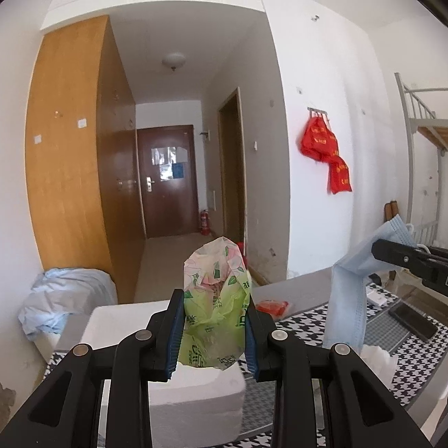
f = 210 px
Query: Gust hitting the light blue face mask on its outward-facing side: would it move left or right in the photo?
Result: left
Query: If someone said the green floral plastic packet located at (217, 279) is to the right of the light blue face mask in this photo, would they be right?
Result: no
